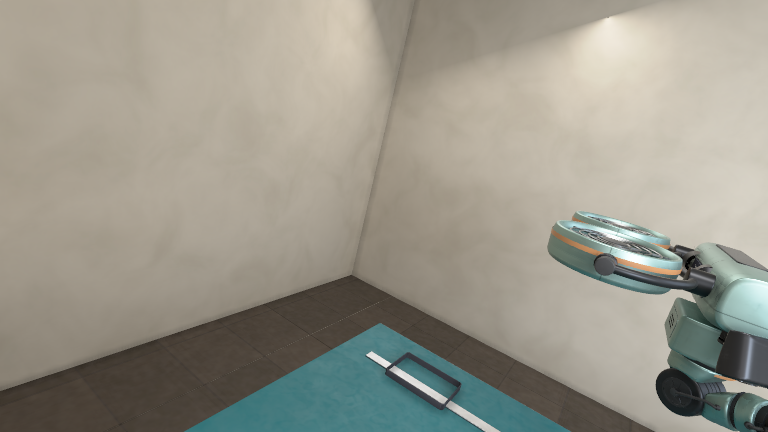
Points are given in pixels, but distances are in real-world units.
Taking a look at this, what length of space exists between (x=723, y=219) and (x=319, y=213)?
2.696 m

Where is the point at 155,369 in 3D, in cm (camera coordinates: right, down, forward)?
(-123.0, 82.6, 209.2)

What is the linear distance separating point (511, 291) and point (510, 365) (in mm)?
556

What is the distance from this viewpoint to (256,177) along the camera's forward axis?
2.539 meters

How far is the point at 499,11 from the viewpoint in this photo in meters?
2.929

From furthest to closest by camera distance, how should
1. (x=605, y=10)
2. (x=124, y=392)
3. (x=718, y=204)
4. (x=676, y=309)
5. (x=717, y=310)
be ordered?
1. (x=605, y=10)
2. (x=718, y=204)
3. (x=124, y=392)
4. (x=676, y=309)
5. (x=717, y=310)

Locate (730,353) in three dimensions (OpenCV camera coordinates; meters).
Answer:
(0.593, 0.235, 0.665)

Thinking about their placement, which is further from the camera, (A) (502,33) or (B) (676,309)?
(A) (502,33)

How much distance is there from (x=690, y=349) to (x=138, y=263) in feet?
7.638

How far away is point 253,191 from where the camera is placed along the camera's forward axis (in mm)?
2556

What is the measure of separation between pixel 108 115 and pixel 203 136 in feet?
1.535

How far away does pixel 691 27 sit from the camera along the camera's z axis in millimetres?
2332

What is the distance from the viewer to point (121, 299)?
2.070 metres

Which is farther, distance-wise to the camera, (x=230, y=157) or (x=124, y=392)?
(x=230, y=157)

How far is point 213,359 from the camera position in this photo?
2.271m

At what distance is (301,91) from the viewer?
2614 mm

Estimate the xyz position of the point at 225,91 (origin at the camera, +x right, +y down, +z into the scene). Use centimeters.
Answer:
(-88.4, -69.5, 216.9)

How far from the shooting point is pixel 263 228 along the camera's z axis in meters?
2.734

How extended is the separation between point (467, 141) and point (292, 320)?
194.3 cm

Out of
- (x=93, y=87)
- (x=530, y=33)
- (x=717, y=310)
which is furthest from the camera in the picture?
(x=530, y=33)

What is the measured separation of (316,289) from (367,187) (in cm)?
103.5

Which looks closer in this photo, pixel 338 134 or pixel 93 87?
pixel 93 87

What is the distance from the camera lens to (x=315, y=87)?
106.46 inches
